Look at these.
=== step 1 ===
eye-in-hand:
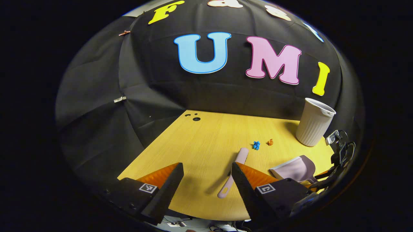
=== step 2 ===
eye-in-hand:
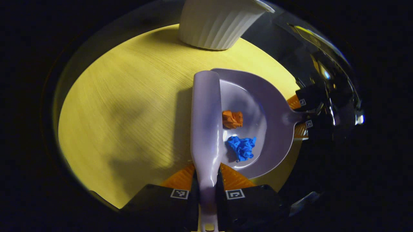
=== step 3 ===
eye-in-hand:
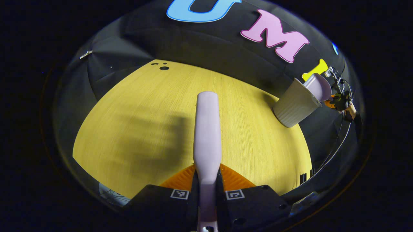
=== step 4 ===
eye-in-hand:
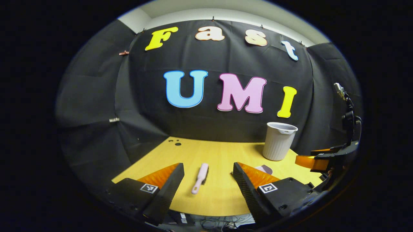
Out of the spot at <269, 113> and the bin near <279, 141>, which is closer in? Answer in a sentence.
The bin near <279, 141> is the nearer one.
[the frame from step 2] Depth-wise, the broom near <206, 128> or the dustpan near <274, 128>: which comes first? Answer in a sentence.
The broom is closer.
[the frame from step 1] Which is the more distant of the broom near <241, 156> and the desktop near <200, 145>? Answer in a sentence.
I'd go with the desktop.
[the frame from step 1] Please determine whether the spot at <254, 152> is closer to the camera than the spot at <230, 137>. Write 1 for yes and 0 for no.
1
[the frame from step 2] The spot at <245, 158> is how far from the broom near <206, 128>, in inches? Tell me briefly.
roughly 3.3 inches
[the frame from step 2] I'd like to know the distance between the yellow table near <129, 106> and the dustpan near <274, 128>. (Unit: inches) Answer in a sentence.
I get 10.7 inches.
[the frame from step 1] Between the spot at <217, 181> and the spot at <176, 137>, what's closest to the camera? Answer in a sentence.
That's the spot at <217, 181>.
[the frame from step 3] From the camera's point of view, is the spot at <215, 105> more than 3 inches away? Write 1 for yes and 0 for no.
1
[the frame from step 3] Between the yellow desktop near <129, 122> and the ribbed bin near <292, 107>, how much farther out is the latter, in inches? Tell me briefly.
Estimated 5.9 inches.
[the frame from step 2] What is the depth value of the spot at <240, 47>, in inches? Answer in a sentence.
The spot at <240, 47> sits about 10.2 inches away.
